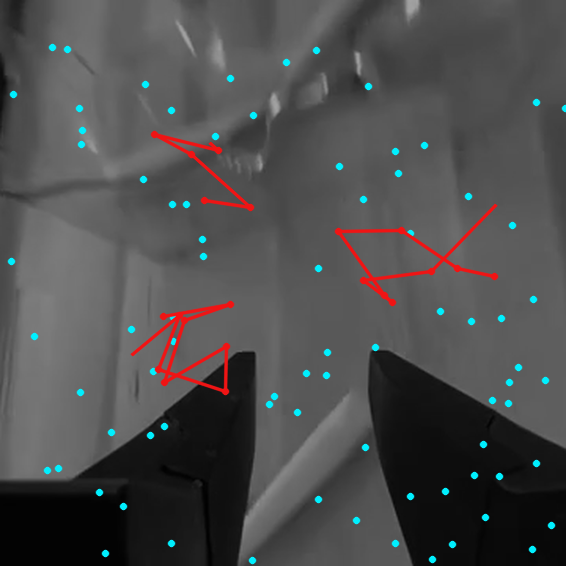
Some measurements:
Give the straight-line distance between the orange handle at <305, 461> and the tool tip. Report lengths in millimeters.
~138 millimeters
